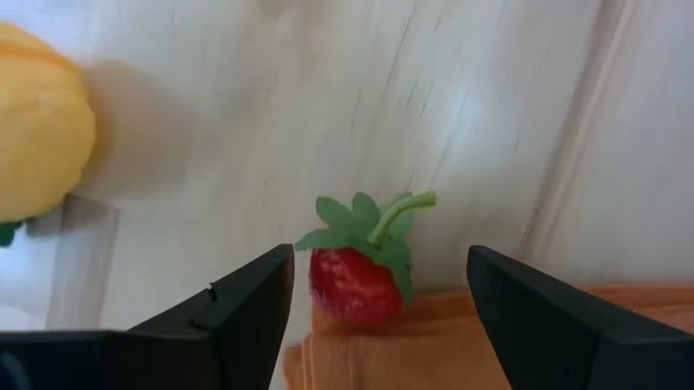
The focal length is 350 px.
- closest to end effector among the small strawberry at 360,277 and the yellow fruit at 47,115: The small strawberry.
